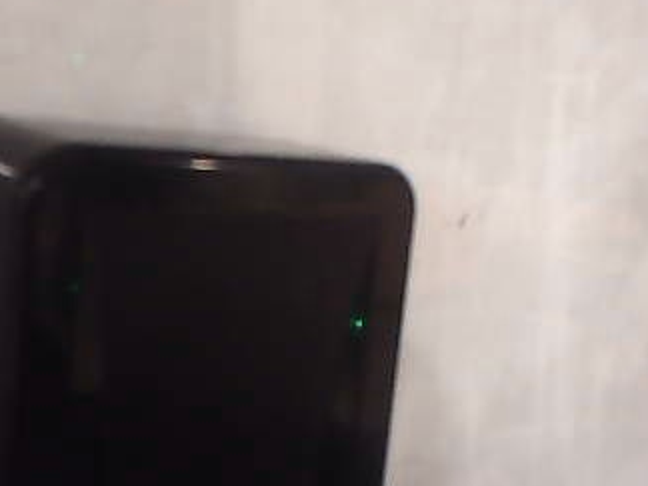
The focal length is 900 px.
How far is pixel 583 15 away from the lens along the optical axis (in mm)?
162

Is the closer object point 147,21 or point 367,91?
point 147,21

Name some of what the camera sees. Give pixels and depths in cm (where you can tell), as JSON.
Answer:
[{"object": "black magnetic whiteboard eraser", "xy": [167, 399]}, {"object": "glossy whiteboard", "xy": [605, 121], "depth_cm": 17.2}]

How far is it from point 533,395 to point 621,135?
53 millimetres

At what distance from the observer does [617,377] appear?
0.191 meters

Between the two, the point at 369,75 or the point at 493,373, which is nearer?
the point at 369,75

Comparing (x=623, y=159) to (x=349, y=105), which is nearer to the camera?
(x=349, y=105)

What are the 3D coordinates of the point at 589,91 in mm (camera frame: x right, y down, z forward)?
(49, -28, 167)

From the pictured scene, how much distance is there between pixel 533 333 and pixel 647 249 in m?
0.035

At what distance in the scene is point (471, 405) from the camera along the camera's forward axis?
0.165 m

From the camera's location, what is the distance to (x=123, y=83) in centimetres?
11.2

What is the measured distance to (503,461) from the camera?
174mm

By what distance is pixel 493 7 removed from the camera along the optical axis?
14.8cm

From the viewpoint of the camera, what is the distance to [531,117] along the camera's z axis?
6.27 inches

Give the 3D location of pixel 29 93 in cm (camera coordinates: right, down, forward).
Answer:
(-3.5, -1.8, 10.6)

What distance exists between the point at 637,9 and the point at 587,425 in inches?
3.26

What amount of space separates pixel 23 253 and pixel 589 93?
0.117 meters

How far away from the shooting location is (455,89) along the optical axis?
5.79 inches
